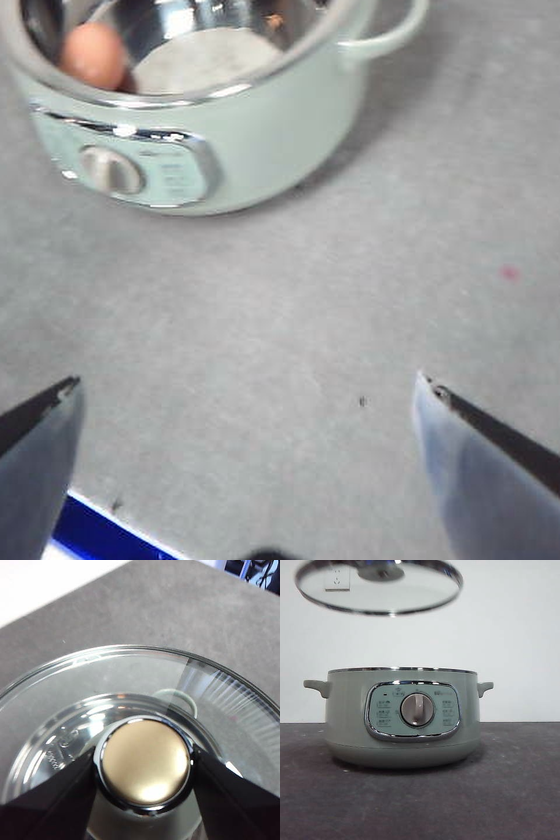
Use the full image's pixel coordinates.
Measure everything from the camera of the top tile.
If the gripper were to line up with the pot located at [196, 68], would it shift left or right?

Left.

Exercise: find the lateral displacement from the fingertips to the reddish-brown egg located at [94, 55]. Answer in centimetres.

Left: 11.0 cm.

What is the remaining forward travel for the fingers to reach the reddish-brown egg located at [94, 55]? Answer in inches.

About 12.8 in.

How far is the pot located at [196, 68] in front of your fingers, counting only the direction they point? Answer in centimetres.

About 38.0 cm.

